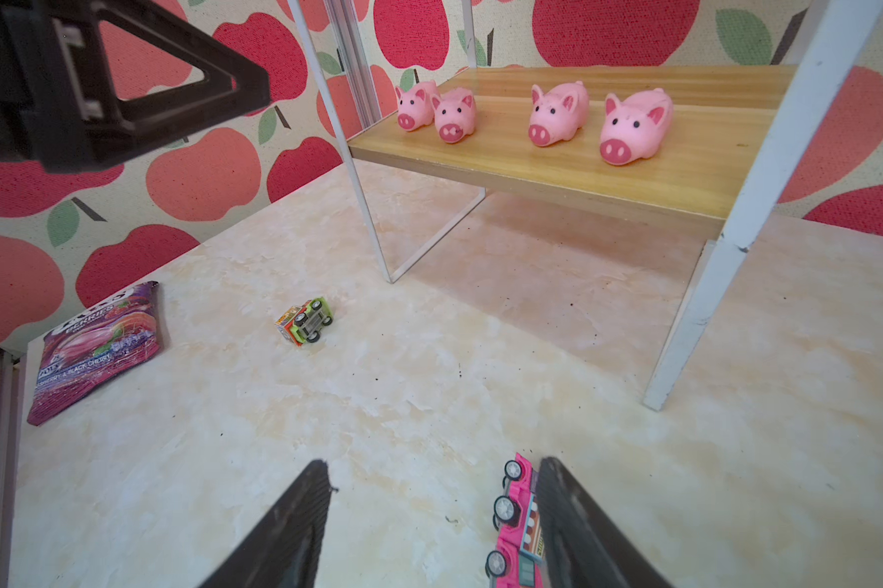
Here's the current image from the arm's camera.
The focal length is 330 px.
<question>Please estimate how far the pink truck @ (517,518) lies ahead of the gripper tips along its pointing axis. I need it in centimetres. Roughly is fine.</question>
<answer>6</answer>
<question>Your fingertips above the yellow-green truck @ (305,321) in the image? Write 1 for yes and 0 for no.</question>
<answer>0</answer>
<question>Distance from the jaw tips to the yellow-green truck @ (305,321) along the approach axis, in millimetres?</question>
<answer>244</answer>
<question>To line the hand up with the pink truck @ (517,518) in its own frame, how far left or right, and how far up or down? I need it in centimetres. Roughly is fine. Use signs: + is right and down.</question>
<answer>(5, 12)</answer>
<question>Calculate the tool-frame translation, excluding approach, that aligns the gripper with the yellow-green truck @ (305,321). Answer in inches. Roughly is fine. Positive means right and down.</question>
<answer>(-5, 4)</answer>
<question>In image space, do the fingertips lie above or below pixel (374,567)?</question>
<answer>above</answer>
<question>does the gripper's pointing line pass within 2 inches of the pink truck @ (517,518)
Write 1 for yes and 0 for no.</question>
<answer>0</answer>
